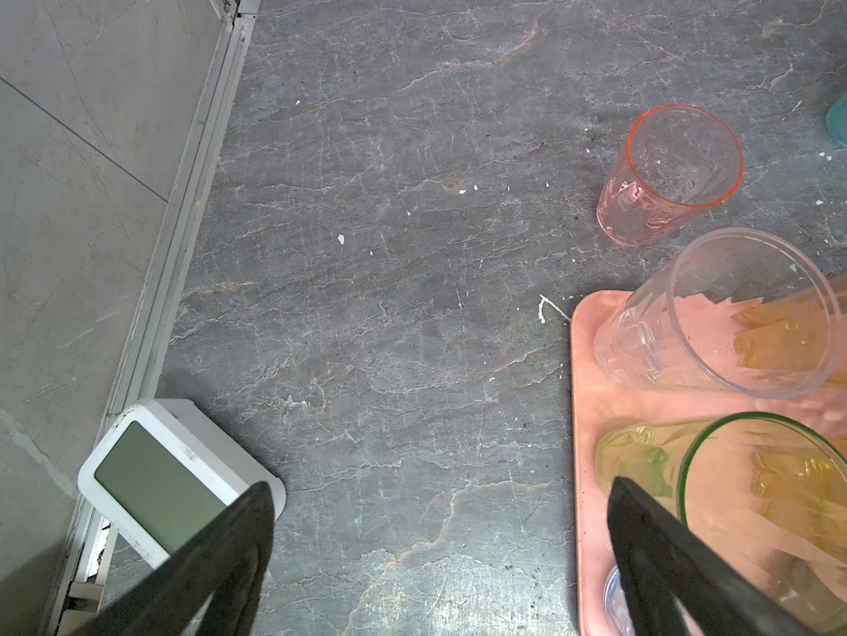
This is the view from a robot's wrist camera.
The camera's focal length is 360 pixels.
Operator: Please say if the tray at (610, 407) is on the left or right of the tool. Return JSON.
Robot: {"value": "right"}
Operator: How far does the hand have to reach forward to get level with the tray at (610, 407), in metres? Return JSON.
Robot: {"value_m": 0.169}
